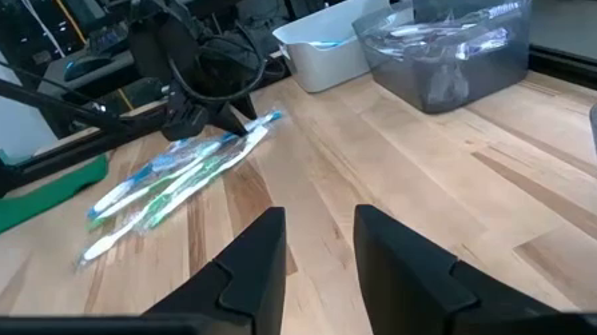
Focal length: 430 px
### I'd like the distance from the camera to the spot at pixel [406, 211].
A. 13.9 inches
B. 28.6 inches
A. 13.9 inches

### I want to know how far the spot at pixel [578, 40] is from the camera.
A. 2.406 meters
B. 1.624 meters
A. 2.406 meters

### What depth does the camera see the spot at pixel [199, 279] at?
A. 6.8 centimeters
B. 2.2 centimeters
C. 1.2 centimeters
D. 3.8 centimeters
A. 6.8 centimeters

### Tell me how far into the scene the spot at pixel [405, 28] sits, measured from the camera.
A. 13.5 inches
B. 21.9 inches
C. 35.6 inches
B. 21.9 inches

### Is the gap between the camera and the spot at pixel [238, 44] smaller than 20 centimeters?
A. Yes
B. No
B. No

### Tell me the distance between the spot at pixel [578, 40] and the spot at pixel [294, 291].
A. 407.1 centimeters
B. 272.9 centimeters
B. 272.9 centimeters

